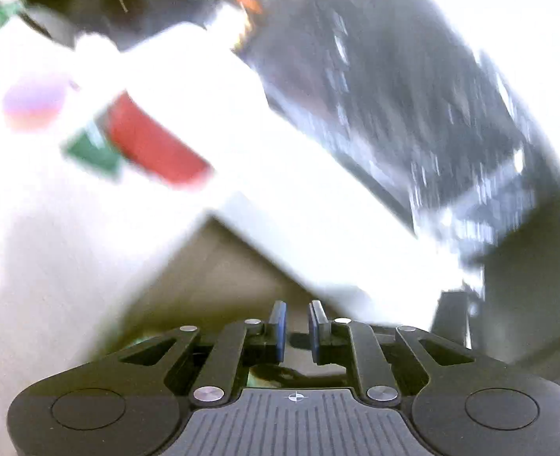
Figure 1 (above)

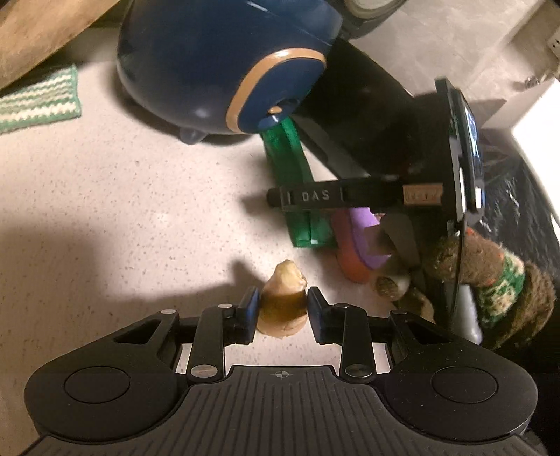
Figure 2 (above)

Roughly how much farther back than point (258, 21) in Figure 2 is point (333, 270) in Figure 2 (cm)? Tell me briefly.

Roughly 12.8cm.

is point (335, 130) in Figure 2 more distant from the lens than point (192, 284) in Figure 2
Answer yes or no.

Yes.

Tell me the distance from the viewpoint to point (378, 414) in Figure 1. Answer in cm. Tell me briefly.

5.2cm, roughly.

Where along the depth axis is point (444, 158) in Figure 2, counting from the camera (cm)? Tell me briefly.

Roughly 12.0cm.

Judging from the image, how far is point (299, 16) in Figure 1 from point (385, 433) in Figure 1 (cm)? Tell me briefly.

Roughly 41.5cm.

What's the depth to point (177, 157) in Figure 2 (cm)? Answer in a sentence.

Point (177, 157) in Figure 2 sits about 24.3cm away.

